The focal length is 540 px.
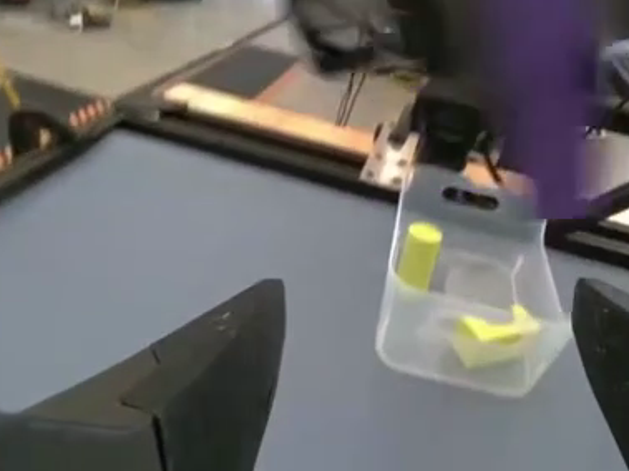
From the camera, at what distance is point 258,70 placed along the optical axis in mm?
3203

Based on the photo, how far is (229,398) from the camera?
8.1 centimetres

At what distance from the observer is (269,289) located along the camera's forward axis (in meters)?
0.10

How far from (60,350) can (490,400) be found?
294 millimetres

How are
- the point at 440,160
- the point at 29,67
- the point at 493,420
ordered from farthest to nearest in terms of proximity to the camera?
the point at 29,67 > the point at 440,160 > the point at 493,420

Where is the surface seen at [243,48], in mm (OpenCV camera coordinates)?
(-448, -1197, 3476)

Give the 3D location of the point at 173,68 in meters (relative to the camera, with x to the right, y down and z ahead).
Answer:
(-0.759, -0.912, 3.007)

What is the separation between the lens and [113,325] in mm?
393

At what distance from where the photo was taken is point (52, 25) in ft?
10.62

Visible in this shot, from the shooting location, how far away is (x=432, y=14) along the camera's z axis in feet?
0.62

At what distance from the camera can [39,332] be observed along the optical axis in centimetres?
37.9

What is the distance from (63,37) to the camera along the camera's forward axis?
10.243 ft

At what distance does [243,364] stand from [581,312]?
6.3 cm

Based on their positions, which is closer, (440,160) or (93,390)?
(93,390)

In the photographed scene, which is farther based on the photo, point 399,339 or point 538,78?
point 399,339

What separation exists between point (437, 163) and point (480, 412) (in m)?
0.29

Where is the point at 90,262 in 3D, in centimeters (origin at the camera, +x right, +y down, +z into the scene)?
(-17.3, 2.1, 44.3)

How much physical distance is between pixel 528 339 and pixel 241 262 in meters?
0.24

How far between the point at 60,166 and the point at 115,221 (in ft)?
0.34

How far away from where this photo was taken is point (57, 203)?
0.50 meters

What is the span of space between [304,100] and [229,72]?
1.667ft

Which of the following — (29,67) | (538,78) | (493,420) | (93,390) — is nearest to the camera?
(93,390)

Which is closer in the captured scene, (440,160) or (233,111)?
(440,160)
